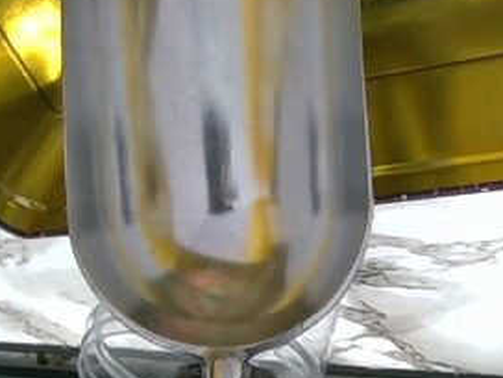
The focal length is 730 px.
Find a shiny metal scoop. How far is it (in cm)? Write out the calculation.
Position in the image: (219, 149)
Edge pixels: (65, 97), (363, 97)
Size in the image = 363 - 65 = 298 px
True size ≈ 5.5 cm
Distance = focal length * true size / size in the image = 730 * 5.5 / 298 = 13.5 cm
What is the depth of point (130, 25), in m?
0.12
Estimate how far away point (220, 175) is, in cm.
12.5
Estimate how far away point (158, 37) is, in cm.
12.1
